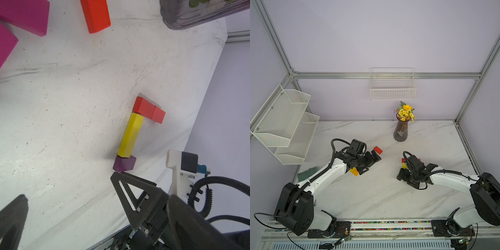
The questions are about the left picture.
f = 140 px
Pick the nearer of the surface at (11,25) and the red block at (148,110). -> the surface at (11,25)
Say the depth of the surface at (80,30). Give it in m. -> 0.166m
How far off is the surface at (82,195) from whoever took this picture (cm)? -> 25.3cm
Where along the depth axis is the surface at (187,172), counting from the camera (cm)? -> 26.9cm
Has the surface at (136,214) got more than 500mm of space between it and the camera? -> no
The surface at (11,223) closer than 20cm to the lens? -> yes
